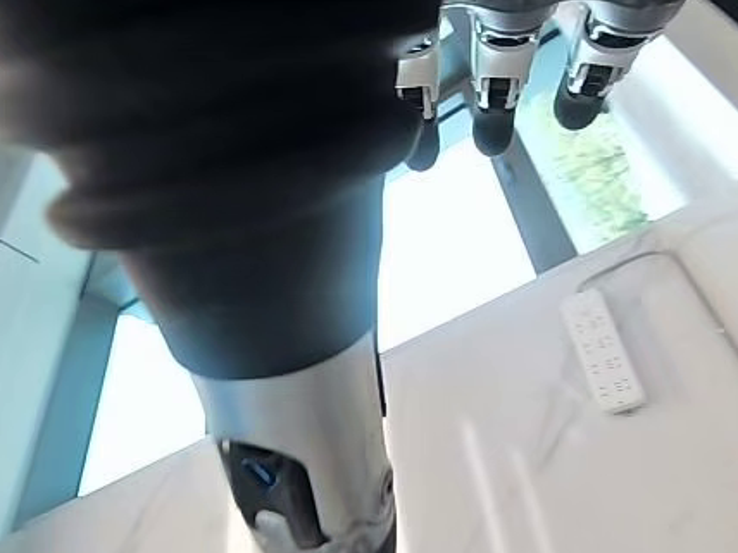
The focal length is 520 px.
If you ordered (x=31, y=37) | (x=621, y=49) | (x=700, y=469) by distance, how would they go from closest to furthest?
(x=31, y=37)
(x=621, y=49)
(x=700, y=469)

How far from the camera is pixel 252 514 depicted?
76mm

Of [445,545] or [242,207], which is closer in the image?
[242,207]

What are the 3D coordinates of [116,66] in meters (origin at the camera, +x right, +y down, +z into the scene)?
(-0.025, -0.021, 0.052)

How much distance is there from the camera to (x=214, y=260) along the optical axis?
0.179 feet

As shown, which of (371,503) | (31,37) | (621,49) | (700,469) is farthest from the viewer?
(700,469)

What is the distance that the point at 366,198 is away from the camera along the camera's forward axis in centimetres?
6.1

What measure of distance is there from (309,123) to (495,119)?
114 millimetres

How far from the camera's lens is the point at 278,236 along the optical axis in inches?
2.15

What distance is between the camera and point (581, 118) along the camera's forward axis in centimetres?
16.8

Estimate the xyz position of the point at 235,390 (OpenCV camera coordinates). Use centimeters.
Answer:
(-1.5, 1.3, 6.1)

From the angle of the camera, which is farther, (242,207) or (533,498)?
(533,498)

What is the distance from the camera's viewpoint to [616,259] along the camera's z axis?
0.943m

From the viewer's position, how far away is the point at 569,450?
2.673 feet

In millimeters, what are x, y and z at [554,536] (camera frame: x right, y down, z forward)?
(275, 386, 767)

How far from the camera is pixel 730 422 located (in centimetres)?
71.8

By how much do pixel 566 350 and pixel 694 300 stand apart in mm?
211

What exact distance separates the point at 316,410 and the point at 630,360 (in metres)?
0.889

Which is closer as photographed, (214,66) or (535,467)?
(214,66)

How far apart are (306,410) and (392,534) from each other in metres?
0.032

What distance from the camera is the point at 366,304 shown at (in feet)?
0.219

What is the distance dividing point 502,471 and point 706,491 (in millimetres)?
286

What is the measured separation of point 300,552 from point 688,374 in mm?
864
